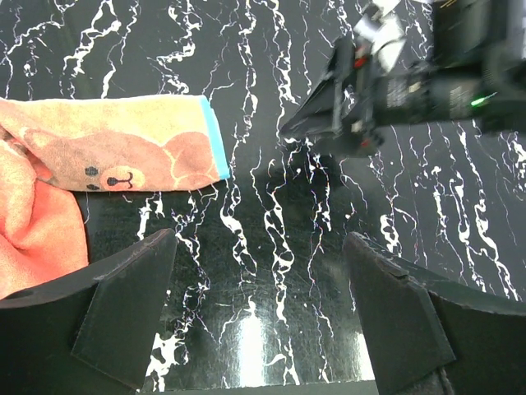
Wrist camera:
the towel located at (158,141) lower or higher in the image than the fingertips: higher
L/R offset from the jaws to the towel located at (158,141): left by 5.1 inches
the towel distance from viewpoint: 15.3 inches
